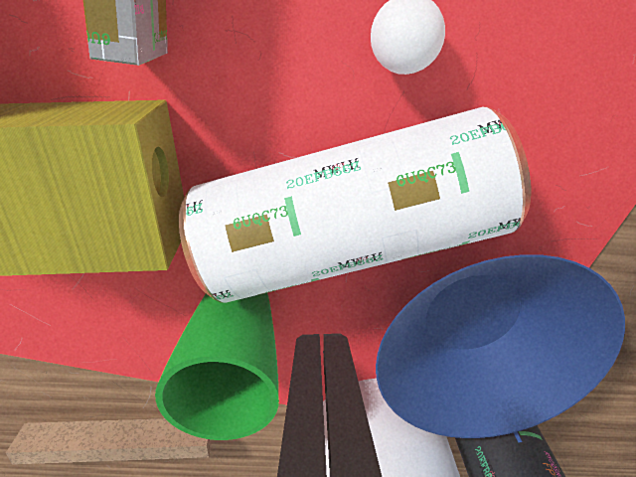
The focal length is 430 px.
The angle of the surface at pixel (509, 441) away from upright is 0 degrees.
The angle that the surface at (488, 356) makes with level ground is 45 degrees.
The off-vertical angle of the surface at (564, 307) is 44 degrees.
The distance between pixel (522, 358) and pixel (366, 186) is 162 mm.
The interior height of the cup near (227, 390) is 61 mm.
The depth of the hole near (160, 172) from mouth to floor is 3 mm.
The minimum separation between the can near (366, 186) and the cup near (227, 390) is 5 mm.
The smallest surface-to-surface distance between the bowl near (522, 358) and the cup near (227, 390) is 49 mm.
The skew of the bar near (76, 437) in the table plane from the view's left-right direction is 0 degrees.
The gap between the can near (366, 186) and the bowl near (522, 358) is 10 mm.
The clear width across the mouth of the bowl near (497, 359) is 121 mm.
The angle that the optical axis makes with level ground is 60 degrees.
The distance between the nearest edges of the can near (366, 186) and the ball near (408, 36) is 20 mm.
